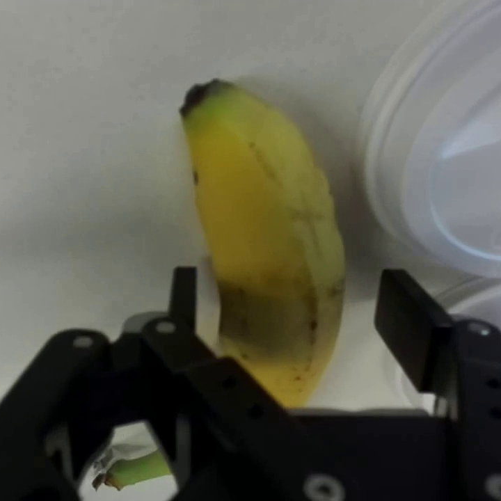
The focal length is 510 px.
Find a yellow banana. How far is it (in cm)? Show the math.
Location: (265, 209)
Opposite edges: (209, 251), (336, 229)
Apparent span = √((336 - 209)² + (251 - 229)²) = 129 px
Physical span ≈ 3.3 cm
Distance from the camera = focal length · physical span / apparent span = 510 · 3.3 / 129 = 13.0 cm
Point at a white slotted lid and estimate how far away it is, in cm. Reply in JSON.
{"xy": [497, 145], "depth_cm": 12.7}
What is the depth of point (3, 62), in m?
0.13
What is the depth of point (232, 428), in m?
0.08
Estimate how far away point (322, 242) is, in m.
0.13
